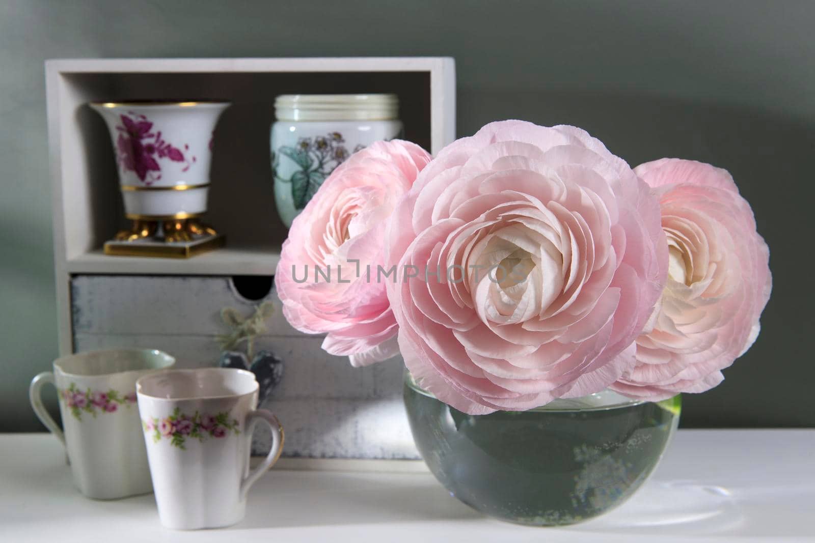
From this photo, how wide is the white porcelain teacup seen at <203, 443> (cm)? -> 6.4 centimetres
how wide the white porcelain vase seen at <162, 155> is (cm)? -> 5.4 centimetres
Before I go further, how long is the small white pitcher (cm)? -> 6.4 centimetres
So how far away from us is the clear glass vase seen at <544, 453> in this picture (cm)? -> 47.8 centimetres
